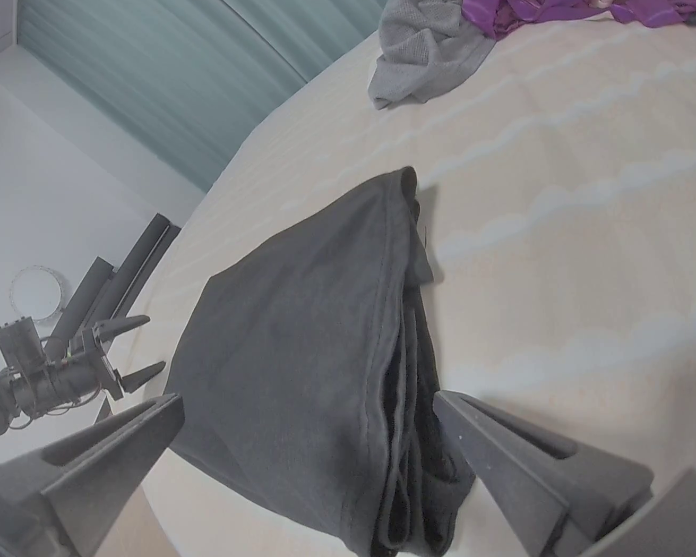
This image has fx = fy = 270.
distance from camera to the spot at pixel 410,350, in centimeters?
Roughly 13.3 centimeters.
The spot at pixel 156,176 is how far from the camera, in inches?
Roughly 80.2 inches.
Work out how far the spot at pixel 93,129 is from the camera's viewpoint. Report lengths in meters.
Somewhere near 1.560 meters.
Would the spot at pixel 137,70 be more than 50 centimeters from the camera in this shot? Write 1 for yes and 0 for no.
1
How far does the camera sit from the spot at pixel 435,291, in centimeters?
Close to 15.1 centimeters.
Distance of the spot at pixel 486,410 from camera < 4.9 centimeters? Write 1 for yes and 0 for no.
0
